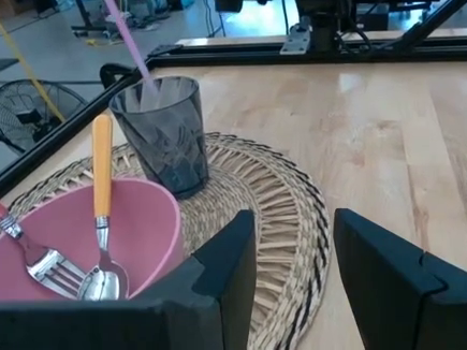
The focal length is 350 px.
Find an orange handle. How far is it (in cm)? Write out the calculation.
Position in the image: (103, 120)
Endpoints: (102, 115), (102, 215)
Span in pixels = 215 − 115 = 100 px
Physical span ≈ 9.1 cm
Distance from the camera = focal length × physical span ÷ span in pixels = 350 × 9.1 ÷ 100 = 31.9 cm
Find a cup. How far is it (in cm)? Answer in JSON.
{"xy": [158, 114], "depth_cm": 32.0}
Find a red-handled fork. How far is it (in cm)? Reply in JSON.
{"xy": [56, 273], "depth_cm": 28.3}
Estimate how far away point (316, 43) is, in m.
0.657
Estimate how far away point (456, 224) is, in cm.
32.2
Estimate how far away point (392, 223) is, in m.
0.332
